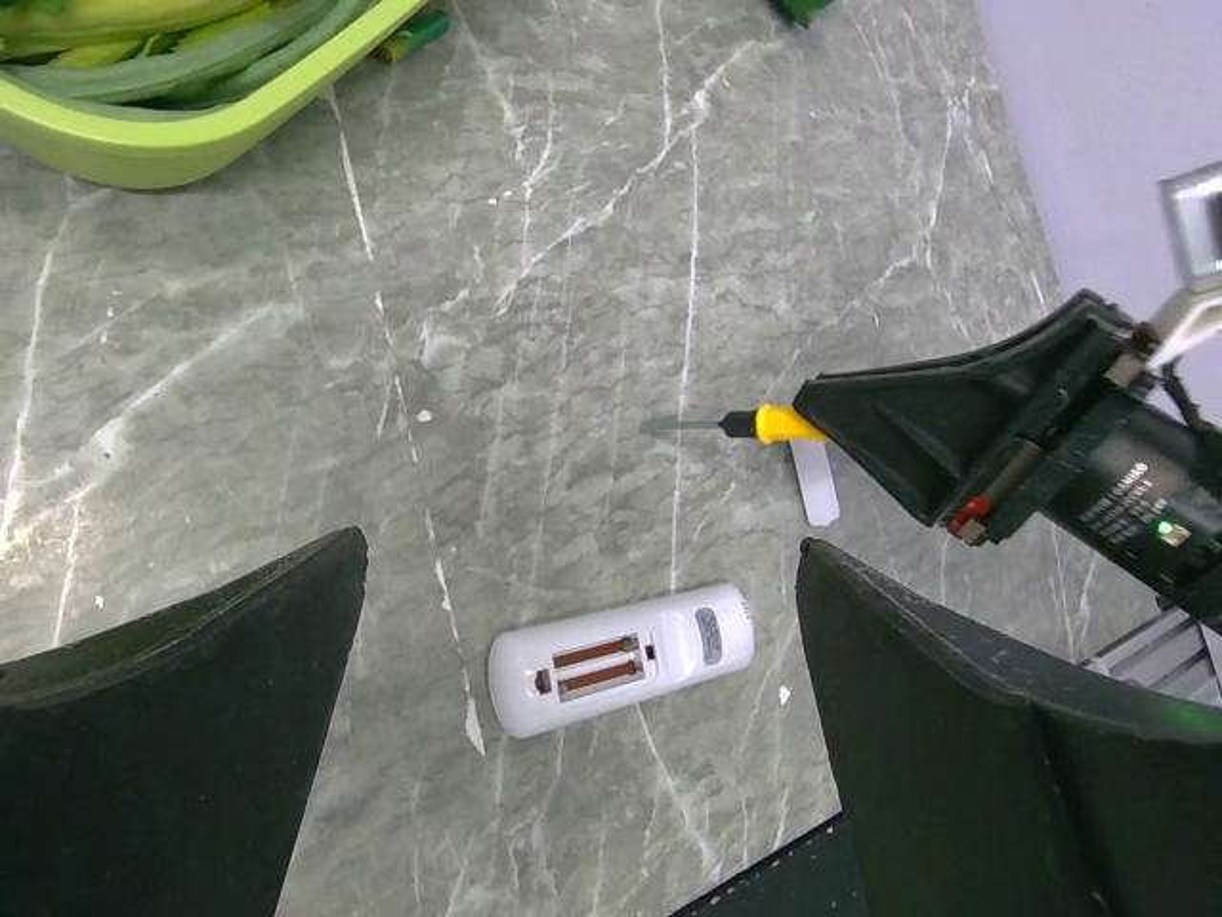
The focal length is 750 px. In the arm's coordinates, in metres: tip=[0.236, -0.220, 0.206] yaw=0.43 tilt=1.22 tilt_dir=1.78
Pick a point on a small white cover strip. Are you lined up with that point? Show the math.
Small white cover strip: pixel (818, 478)
Spot straight below the gripper: (353, 612)
Gap right in the picture ≈ 0.260 m
Gap up in the picture ≈ 0.092 m
Picture right, in the arm's axes = (cos(yaw), sin(yaw)) = (cos(0.43), sin(0.43)) = (0.909, 0.417)
Picture up, in the arm's axes = (-sin(yaw), cos(yaw)) = (-0.417, 0.909)
Move = gap right × picture right + gap up × picture up = 0.260 × (0.909, 0.417) + 0.092 × (-0.417, 0.909) = (0.198, 0.192) m
New position = tip + move = (0.236, -0.220) + (0.198, 0.192) = (0.434, -0.028) m
Length of the move = √(0.198² + 0.192²) = 0.276 m
Lined up (within 0.02 m)? 0.276 ≥ 0.02, so no
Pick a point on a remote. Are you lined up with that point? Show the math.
Remote: pixel (621, 660)
Spot straight below the gripper: (353, 612)
Gap right in the picture ≈ 0.118 m
Gap up in the picture ≈ -0.017 m
Picture right, in the arm's axes = (cos(yaw), sin(yaw)) = (cos(0.43), sin(0.43)) = (0.909, 0.417)
Picture up, in the arm's axes = (-sin(yaw), cos(yaw)) = (-0.417, 0.909)
Move = gap right × picture right + gap up × picture up = 0.118 × (0.909, 0.417) + (-0.017) × (-0.417, 0.909) = (0.114, 0.034) m
New position = tip + move = (0.236, -0.220) + (0.114, 0.034) = (0.350, -0.186) m
Length of the move = √(0.114² + 0.034²) = 0.119 m
Lined up (within 0.02 m)? 0.119 ≥ 0.02, so no
